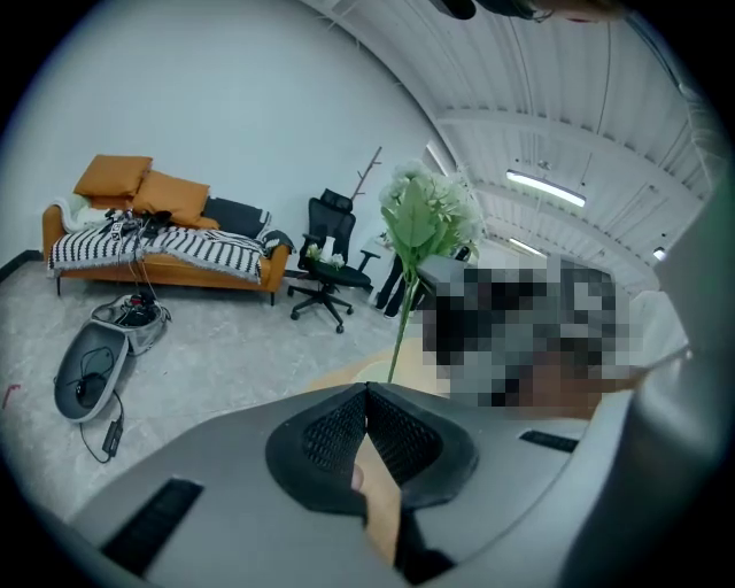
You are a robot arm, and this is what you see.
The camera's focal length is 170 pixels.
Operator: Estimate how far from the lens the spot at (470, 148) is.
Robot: Its depth is about 2.2 m.
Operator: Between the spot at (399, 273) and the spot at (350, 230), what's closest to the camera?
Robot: It looks like the spot at (350, 230) is nearer.
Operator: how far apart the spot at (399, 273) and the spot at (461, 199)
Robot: Straight line: 1.9 m.
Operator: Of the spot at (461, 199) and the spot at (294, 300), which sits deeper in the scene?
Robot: The spot at (294, 300).
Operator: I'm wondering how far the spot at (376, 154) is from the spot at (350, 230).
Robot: Somewhere around 0.9 m.
